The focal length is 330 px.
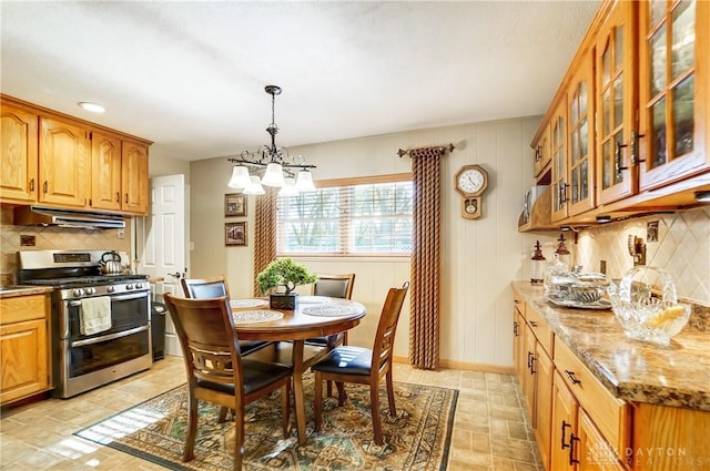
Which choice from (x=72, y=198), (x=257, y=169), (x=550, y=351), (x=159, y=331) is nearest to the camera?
(x=550, y=351)

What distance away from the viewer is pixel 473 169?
3287 millimetres

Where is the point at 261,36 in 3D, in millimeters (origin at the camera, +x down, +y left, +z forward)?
(-1130, 531, 1880)

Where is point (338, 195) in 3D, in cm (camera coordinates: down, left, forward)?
(-47, 19, 389)

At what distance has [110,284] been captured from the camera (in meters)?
3.09

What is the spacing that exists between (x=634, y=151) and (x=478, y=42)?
1.16 meters

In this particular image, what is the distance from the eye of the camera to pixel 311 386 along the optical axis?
9.64 ft

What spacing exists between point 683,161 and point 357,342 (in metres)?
3.24

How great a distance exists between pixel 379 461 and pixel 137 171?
372 centimetres

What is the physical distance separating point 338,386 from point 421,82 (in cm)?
235

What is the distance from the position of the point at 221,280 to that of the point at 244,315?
2.97 feet

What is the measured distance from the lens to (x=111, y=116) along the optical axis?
122 inches

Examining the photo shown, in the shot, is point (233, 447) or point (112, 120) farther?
point (112, 120)

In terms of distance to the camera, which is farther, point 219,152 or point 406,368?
point 219,152

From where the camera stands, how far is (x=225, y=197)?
14.6 feet

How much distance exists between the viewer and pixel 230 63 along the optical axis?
85.5 inches

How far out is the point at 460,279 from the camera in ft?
11.0

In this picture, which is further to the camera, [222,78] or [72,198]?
[72,198]

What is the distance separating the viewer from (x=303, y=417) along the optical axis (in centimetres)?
204

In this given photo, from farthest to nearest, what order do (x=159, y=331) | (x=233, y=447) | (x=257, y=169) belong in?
(x=159, y=331), (x=257, y=169), (x=233, y=447)

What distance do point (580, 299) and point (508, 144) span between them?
6.28ft

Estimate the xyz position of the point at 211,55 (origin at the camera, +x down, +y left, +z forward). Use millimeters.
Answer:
(-1128, 901, 2084)

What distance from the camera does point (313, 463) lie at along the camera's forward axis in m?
1.87
